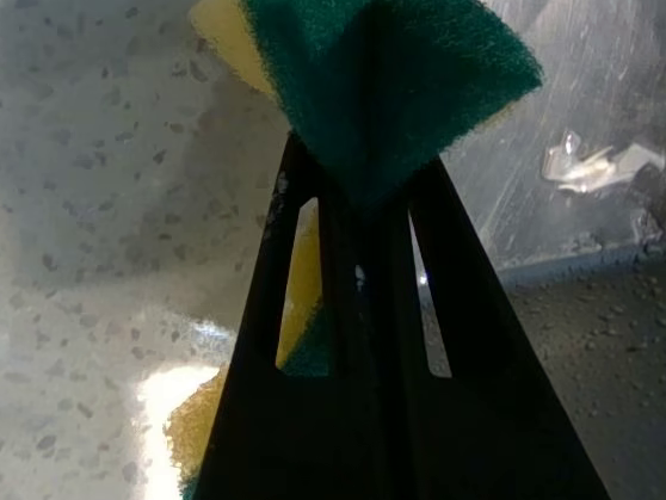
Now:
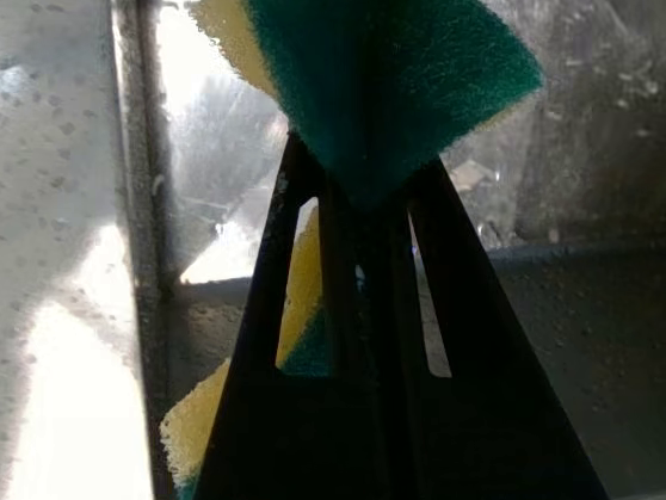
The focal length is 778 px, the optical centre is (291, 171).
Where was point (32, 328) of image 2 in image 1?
hidden
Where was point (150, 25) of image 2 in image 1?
hidden
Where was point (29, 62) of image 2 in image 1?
hidden
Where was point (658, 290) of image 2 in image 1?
out of view
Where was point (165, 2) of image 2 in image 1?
out of view
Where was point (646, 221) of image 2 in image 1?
out of view
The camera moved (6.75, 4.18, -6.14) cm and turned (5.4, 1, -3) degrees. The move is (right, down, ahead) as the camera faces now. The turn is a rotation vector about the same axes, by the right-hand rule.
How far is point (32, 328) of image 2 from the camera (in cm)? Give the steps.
In image 1: hidden, so can't triangulate
Depth ≈ 22.8 cm
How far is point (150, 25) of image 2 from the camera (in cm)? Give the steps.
In image 1: hidden, so can't triangulate
Depth ≈ 43.7 cm
